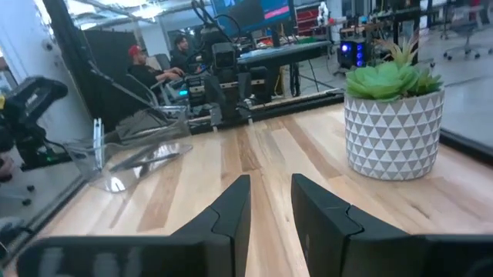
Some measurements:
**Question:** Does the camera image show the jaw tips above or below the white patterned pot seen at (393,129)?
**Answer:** Below.

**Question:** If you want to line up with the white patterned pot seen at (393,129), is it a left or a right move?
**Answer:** Right.

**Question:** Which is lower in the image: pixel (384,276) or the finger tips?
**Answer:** Pixel (384,276).

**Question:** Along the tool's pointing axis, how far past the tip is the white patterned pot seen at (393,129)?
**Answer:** Roughly 22.9 cm.

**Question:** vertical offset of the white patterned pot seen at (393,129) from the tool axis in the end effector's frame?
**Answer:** 5.2 cm down.

